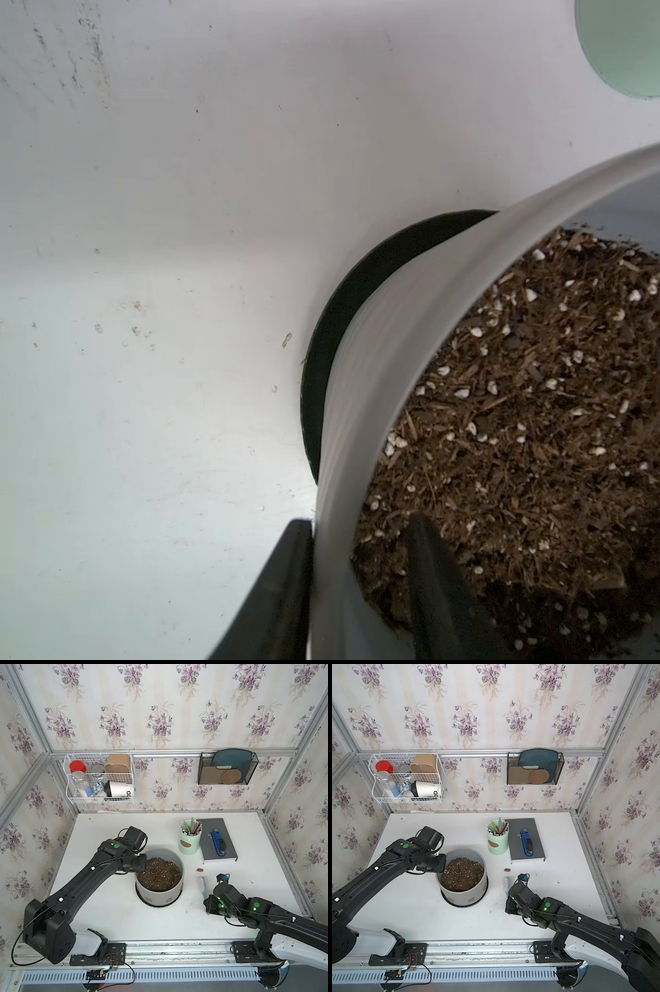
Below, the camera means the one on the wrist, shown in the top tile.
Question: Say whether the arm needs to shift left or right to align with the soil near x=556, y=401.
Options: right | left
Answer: right

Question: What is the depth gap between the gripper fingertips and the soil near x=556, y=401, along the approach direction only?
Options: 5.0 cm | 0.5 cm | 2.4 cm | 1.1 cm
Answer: 5.0 cm

